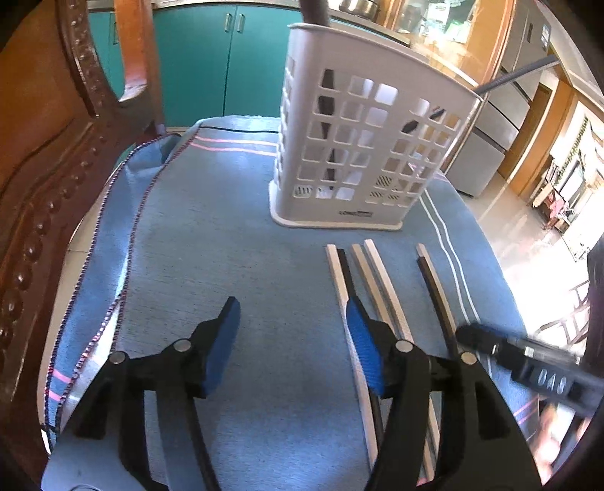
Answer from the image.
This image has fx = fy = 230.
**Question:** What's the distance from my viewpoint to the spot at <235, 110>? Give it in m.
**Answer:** approx. 1.028 m

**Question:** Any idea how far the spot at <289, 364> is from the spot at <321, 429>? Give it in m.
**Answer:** approx. 0.045 m

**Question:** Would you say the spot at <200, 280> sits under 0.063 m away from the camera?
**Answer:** no

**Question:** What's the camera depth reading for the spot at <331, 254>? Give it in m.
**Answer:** approx. 0.177 m

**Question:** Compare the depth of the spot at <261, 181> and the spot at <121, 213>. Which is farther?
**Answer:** the spot at <261, 181>

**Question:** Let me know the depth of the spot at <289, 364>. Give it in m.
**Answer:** approx. 0.123 m

